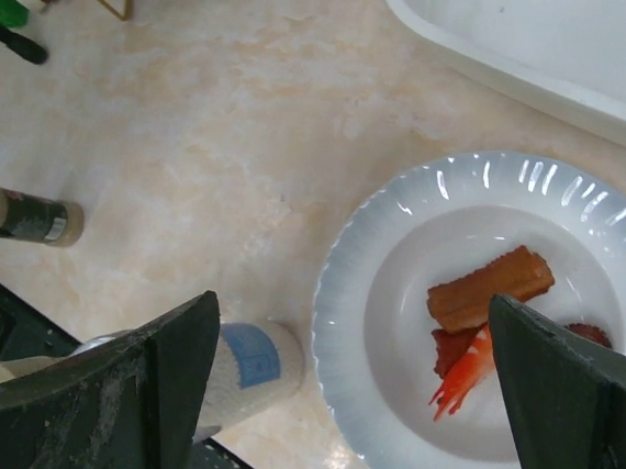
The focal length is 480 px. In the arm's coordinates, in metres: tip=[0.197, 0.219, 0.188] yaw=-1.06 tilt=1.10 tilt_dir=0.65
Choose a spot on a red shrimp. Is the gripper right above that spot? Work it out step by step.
Red shrimp: at (465, 372)
Spot straight below the gripper: (421, 322)
Gap right in the picture ≈ 0.027 m
Gap up in the picture ≈ -0.029 m
Picture right, in the arm's axes = (cos(yaw), sin(yaw)) = (cos(-1.06), sin(-1.06)) = (0.489, -0.872)
Picture up, in the arm's axes = (-sin(yaw), cos(yaw)) = (0.872, 0.489)
Move = gap right × picture right + gap up × picture up = 0.027 × (0.489, -0.872) + (-0.029) × (0.872, 0.489) = (-0.012, -0.038) m
Goal = tip + move = (0.197, 0.219) + (-0.012, -0.038) = (0.185, 0.181) m
Distance to move = √((-0.012)² + (-0.038)²) = 0.040 m
Lined up (within 0.02 m)? 0.040 ≥ 0.02, so no
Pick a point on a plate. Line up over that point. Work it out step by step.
Plate: at (558, 186)
Spot straight below the gripper: (421, 322)
Gap right in the picture ≈ 0.084 m
Gap up in the picture ≈ 0.074 m
Picture right, in the arm's axes = (cos(yaw), sin(yaw)) = (cos(-1.06), sin(-1.06)) = (0.489, -0.872)
Picture up, in the arm's axes = (-sin(yaw), cos(yaw)) = (0.872, 0.489)
Move = gap right × picture right + gap up × picture up = 0.084 × (0.489, -0.872) + 0.074 × (0.872, 0.489) = (0.106, -0.037) m
Goal = tip + move = (0.197, 0.219) + (0.106, -0.037) = (0.303, 0.182) m
Distance to move = √(0.106² + (-0.037)²) = 0.112 m
Lined up before moving (within 0.02 m)? 0.112 ≥ 0.02, so no
